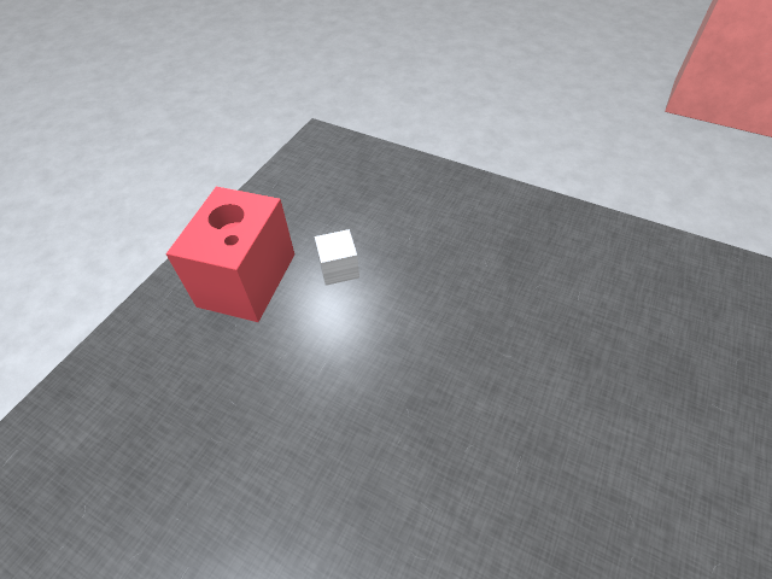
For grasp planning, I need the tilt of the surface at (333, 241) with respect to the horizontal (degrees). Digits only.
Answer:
0
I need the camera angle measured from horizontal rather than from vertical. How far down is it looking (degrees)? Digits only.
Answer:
53
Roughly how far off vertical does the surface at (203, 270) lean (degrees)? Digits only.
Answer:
0
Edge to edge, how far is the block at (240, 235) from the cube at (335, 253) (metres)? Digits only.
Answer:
0.026
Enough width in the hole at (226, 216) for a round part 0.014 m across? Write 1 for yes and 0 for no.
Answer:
1
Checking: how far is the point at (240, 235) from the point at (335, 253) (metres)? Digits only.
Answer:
0.087
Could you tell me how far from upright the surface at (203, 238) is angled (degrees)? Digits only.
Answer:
90
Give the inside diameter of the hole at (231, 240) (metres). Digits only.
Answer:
0.012
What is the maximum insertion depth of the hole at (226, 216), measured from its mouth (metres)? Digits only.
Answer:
0.023
